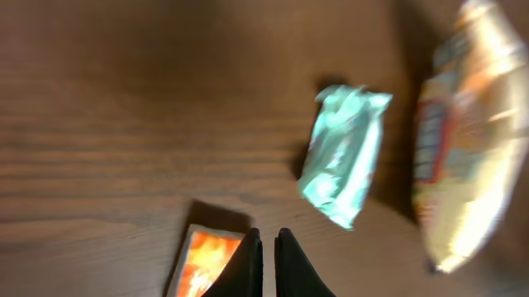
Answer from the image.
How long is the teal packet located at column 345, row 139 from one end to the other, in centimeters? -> 10.9 centimetres or so.
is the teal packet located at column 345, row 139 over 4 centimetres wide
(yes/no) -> Yes
